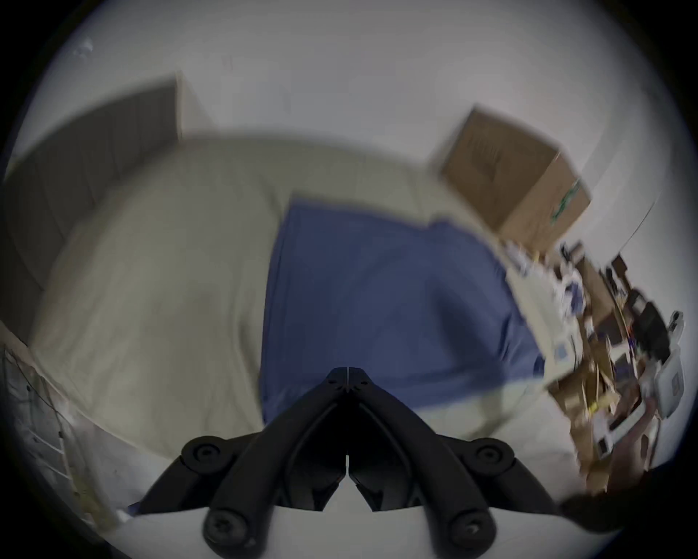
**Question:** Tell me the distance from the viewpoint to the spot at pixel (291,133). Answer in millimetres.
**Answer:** The picture puts the spot at pixel (291,133) at a depth of 634 mm.

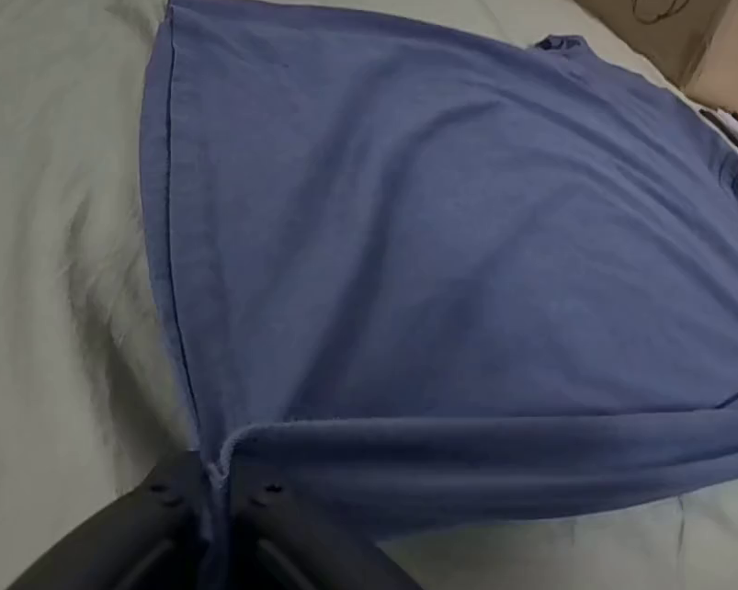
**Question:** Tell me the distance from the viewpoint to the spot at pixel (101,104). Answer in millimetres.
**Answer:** The picture puts the spot at pixel (101,104) at a depth of 278 mm.

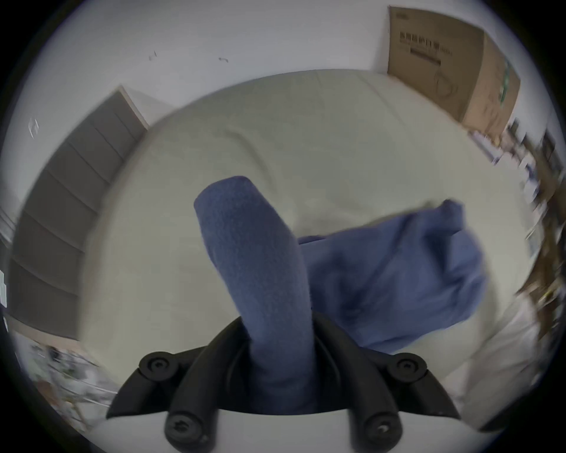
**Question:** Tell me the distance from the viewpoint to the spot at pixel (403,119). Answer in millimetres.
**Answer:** The picture puts the spot at pixel (403,119) at a depth of 320 mm.

